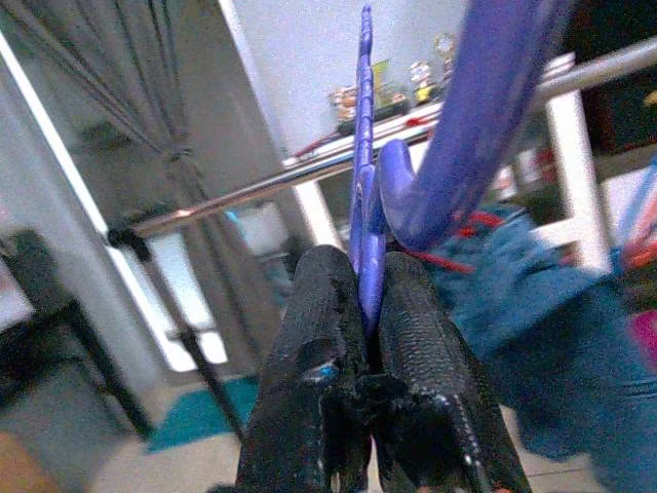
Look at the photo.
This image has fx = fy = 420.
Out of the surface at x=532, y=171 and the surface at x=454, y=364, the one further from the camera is the surface at x=532, y=171.
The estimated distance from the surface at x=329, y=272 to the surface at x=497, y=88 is 4 centimetres.
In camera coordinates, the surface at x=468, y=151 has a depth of 7 centimetres.
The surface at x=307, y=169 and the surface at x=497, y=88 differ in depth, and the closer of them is the surface at x=497, y=88.
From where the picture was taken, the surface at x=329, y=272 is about 8 centimetres away.
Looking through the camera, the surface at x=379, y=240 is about 8 centimetres away.
